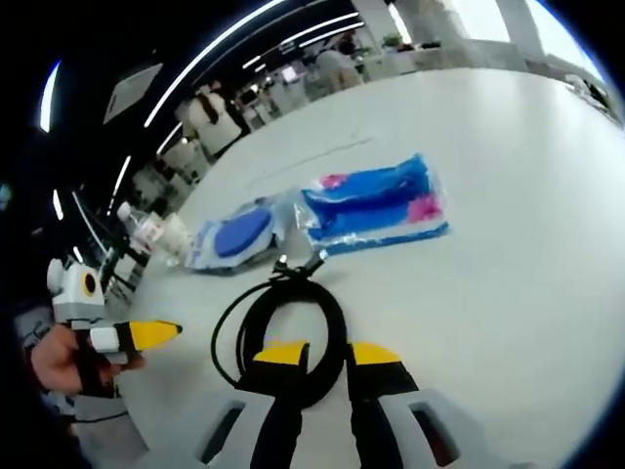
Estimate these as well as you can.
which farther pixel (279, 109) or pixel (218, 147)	Pixel (279, 109)
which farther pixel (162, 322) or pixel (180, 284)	Pixel (180, 284)
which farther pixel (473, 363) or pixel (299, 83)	Pixel (299, 83)
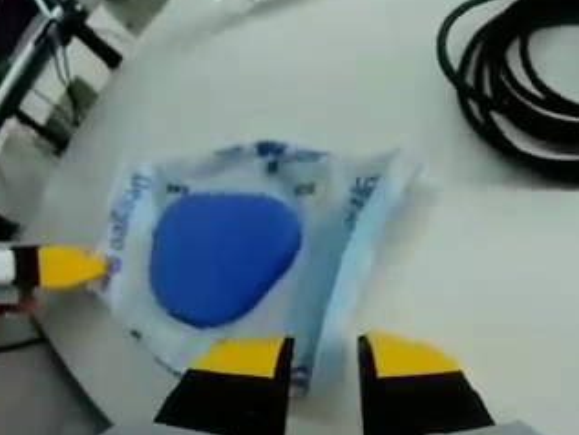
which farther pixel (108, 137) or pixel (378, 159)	Pixel (108, 137)
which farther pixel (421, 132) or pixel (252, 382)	Pixel (421, 132)
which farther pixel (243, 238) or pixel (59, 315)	Pixel (59, 315)
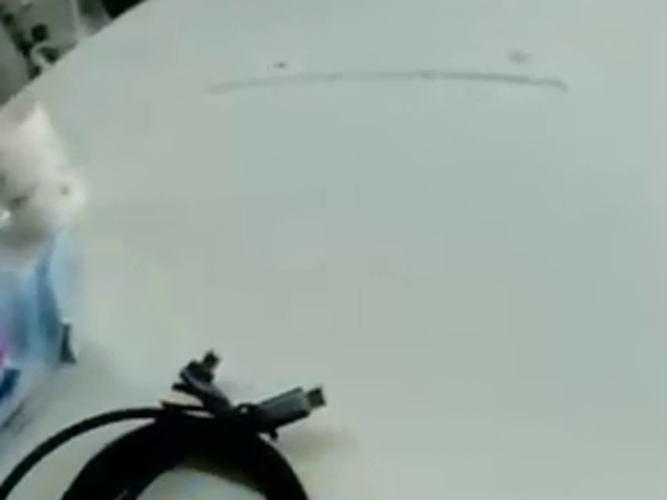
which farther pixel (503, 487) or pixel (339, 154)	Pixel (339, 154)
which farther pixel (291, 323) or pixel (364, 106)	Pixel (364, 106)
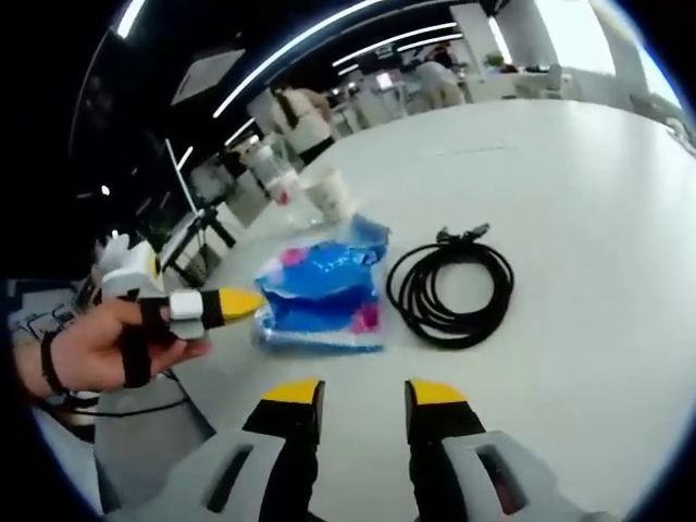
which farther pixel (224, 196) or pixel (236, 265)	Pixel (224, 196)
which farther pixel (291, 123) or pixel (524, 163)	Pixel (291, 123)
